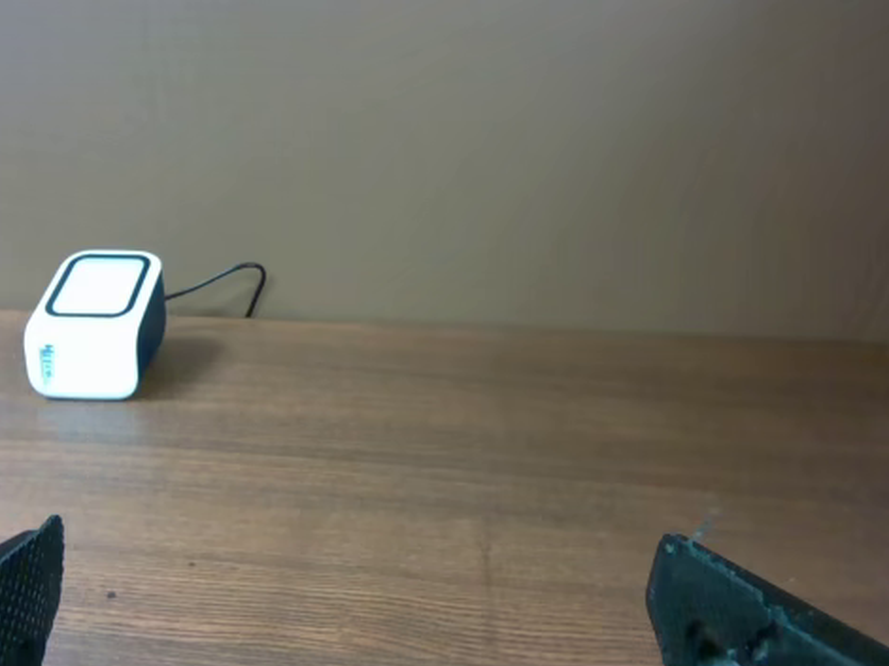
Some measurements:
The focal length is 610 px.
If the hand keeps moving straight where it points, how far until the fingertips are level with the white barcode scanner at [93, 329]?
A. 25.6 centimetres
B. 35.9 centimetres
B
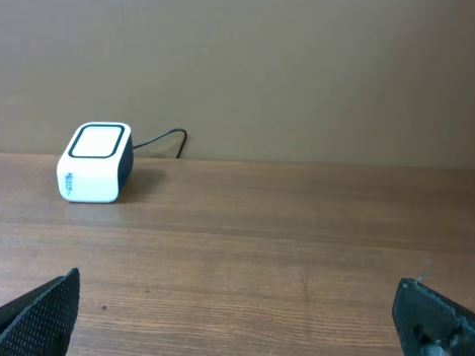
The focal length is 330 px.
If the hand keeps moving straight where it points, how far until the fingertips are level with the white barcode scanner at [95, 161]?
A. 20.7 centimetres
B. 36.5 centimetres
B
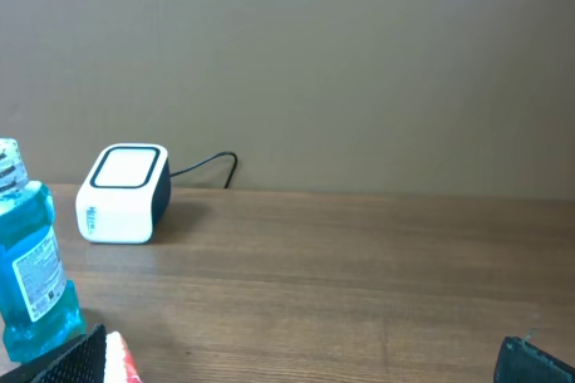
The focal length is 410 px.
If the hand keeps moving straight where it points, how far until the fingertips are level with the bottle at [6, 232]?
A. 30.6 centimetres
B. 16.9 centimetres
B
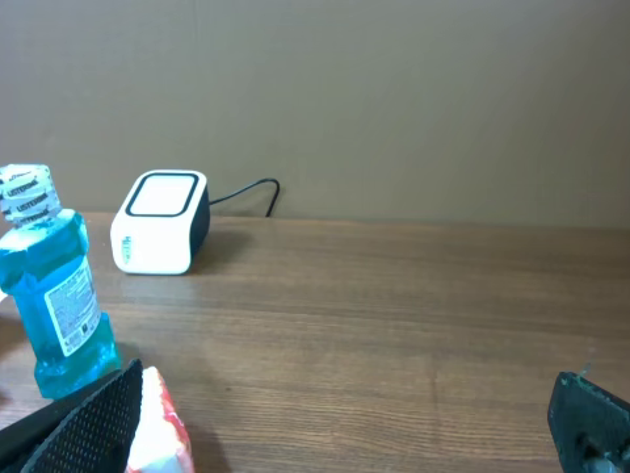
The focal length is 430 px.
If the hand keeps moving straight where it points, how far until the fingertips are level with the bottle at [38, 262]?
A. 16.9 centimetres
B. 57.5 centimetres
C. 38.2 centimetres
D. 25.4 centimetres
A
